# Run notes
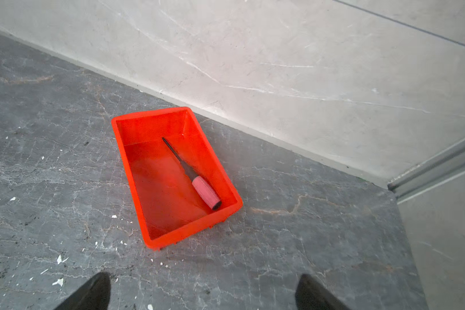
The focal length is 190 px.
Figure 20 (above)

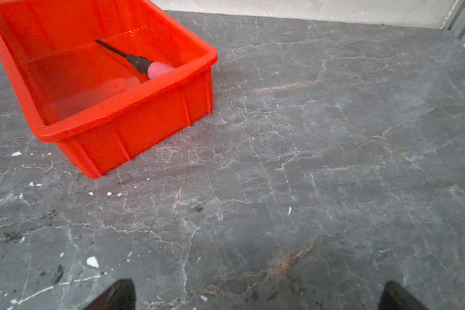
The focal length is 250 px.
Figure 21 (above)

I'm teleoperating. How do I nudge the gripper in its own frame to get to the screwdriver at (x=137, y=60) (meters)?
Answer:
left: 0.126 m, up: 0.042 m, forward: 0.210 m
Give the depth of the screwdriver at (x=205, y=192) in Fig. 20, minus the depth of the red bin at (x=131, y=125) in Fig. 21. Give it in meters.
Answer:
0.107 m
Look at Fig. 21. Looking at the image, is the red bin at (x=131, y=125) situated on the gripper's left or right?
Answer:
left
